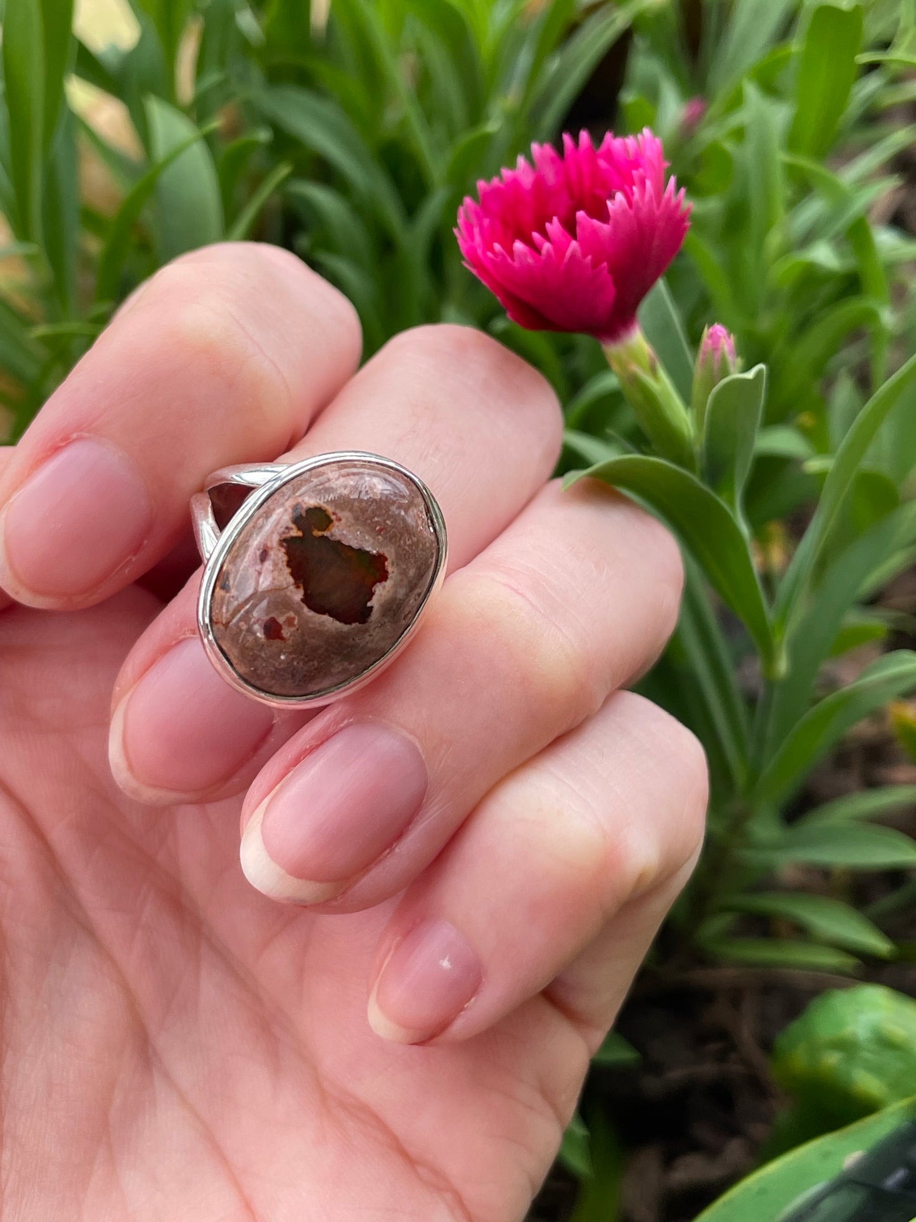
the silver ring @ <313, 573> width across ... 2.3 cm.
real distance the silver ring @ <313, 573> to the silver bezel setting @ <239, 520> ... 0.8 cm.
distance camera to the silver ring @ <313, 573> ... 13.8 cm.
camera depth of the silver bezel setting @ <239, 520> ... 13.7 cm.
